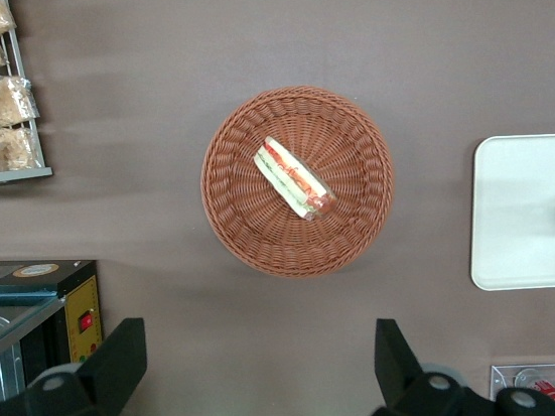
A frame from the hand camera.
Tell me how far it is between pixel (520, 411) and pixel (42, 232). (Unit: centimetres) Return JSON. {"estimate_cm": 70.7}
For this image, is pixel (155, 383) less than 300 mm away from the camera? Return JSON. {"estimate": false}
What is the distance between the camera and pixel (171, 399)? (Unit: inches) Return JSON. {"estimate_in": 27.3}
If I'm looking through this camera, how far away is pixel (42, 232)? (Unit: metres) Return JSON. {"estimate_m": 0.645}
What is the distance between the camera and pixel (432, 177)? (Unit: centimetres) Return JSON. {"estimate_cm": 61.8}
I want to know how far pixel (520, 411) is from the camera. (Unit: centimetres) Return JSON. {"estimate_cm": 8.8}
